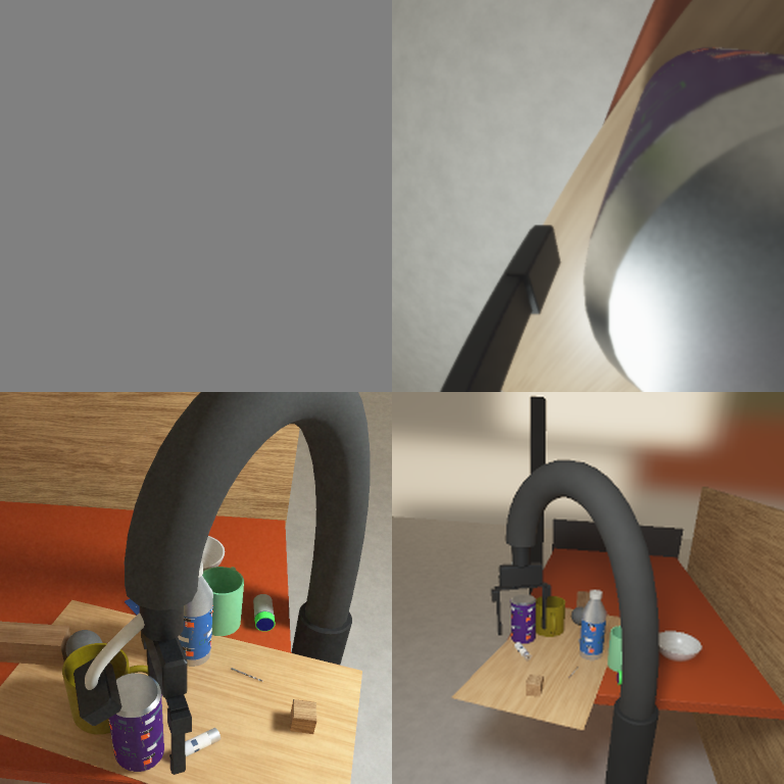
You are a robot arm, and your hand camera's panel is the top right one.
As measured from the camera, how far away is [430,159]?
0.91 meters

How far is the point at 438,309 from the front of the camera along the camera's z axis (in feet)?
3.86

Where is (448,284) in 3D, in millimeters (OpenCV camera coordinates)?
(-481, 287, 1106)

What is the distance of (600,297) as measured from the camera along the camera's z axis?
0.140 ft

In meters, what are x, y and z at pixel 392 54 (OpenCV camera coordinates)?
(-0.548, -0.375, 0.807)

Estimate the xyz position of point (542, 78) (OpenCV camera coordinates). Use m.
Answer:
(-0.112, -0.264, 0.768)

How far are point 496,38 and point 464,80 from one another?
0.13 metres

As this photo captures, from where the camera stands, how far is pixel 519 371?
248 mm

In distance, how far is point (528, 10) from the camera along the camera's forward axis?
2.321 feet

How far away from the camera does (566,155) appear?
32.90 inches

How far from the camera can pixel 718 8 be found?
4.90 inches

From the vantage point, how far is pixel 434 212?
3.237 feet

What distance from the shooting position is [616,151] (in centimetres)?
16.0
